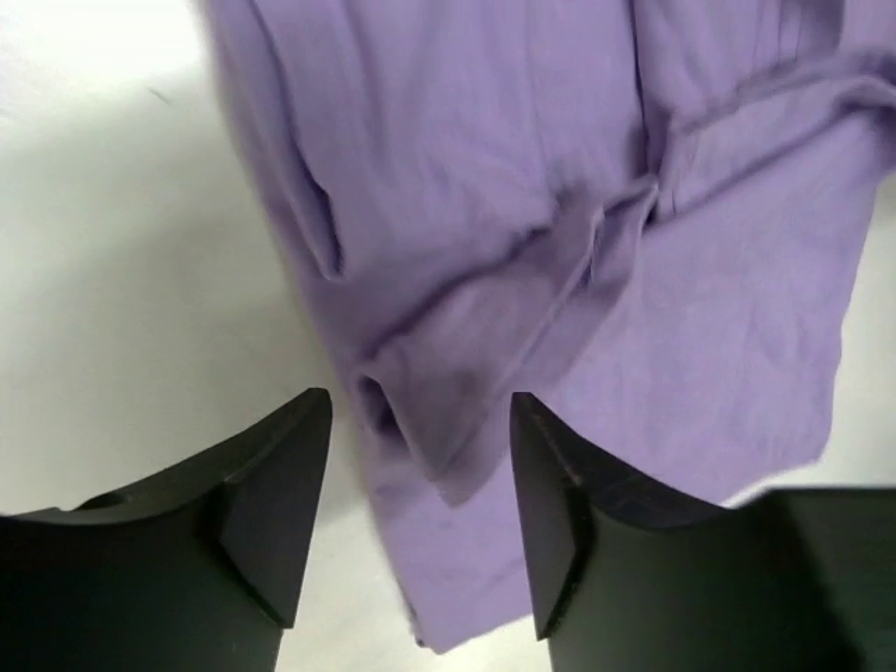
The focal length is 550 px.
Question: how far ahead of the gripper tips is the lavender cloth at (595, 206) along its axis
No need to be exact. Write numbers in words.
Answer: Five centimetres.

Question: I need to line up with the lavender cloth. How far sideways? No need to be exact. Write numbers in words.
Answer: Five centimetres right.

